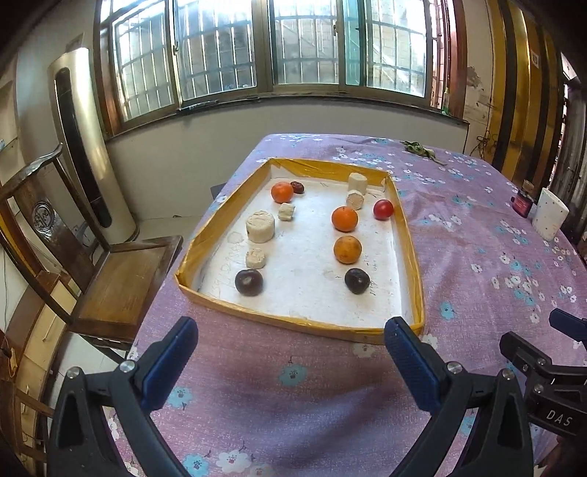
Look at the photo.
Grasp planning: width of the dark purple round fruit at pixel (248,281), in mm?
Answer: About 28 millimetres.
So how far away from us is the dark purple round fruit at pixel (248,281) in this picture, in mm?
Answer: Close to 211 millimetres.
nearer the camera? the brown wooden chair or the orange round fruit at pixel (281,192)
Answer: I'd say the orange round fruit.
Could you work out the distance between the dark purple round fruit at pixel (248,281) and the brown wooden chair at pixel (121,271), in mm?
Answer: Close to 700 millimetres.
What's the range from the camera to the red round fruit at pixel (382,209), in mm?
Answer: Somewhere near 304 millimetres.
